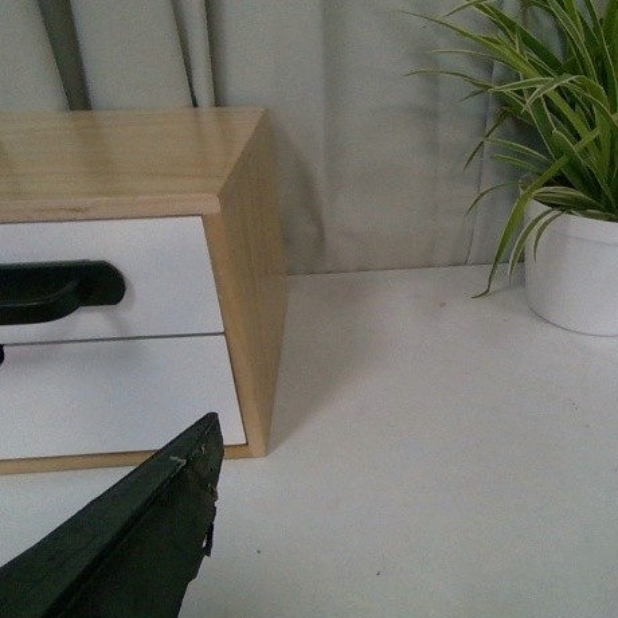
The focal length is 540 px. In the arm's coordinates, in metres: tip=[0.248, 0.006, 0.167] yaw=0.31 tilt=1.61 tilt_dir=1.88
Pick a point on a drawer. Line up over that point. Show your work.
Drawer: pixel (83, 395)
Spot straight below the gripper: below the image
Gap right in the image ~ -0.217 m
Gap up in the image ~ 0.213 m
Image right, in the arm's axes = (cos(yaw), sin(yaw)) = (cos(0.31), sin(0.31)) = (0.952, 0.305)
Image up, in the arm's axes = (-sin(yaw), cos(yaw)) = (-0.305, 0.952)
Move = gap right * image right + gap up * image up = -0.217 * (0.952, 0.305) + 0.213 * (-0.305, 0.952) = (-0.272, 0.137) m
Target = tip + move = (0.248, 0.006) + (-0.272, 0.137) = (-0.024, 0.143) m
Distance to move = sqrt((-0.272)**2 + 0.137**2) = 0.305 m
Lined up to begin with (within 0.02 m)? 0.305 >= 0.02, so no
